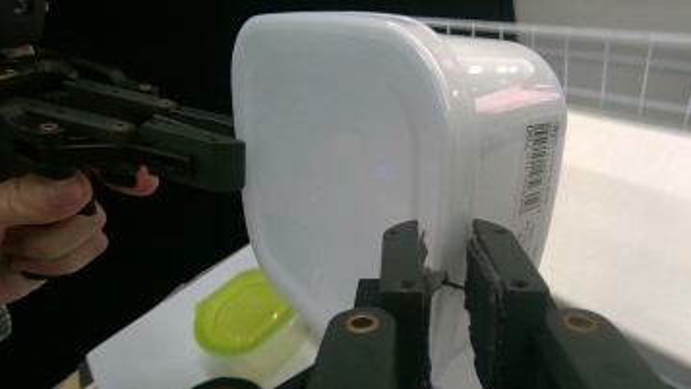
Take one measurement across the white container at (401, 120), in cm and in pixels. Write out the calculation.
Real size ≈ 13.5 cm
Edge pixels: (248, 173), (556, 173)
Size in pixels = 556 - 248 = 308 px
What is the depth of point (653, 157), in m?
0.23
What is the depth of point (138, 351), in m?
0.48
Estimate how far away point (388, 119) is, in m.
0.12
